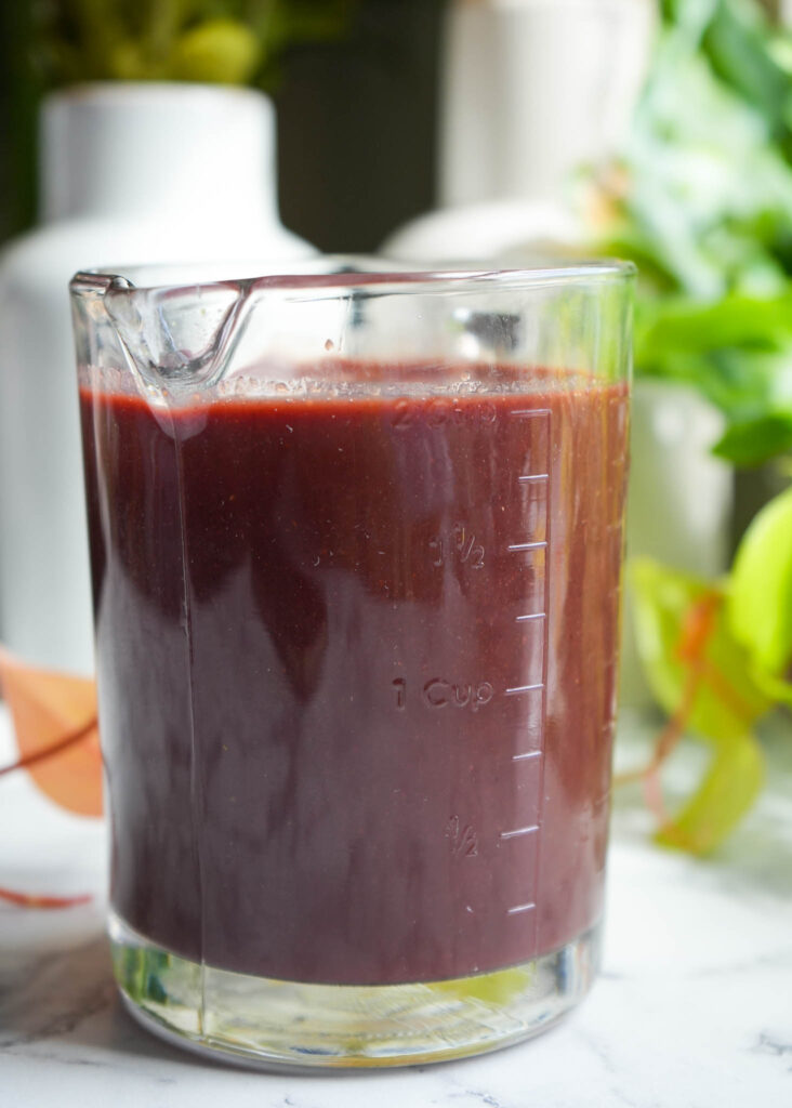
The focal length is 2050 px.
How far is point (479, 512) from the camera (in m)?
0.33
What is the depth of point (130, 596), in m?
0.35
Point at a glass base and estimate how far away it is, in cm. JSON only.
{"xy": [345, 1010], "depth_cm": 33.7}
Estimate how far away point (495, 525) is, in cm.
33.0
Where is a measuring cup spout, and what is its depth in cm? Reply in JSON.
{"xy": [176, 331], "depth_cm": 33.2}
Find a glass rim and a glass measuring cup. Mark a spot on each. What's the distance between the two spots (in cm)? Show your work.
Glass rim: at (353, 277), depth ≈ 32.0 cm
Glass measuring cup: at (355, 649), depth ≈ 32.9 cm
Difference in the image plane ≈ 5.9 cm
Depth difference = 32.9 - 32.0 = 0.9 cm
Distance = sqrt(difference in the image plane^2 + depth difference^2) = sqrt(5.9^2 + 0.9^2) = 6.0 cm
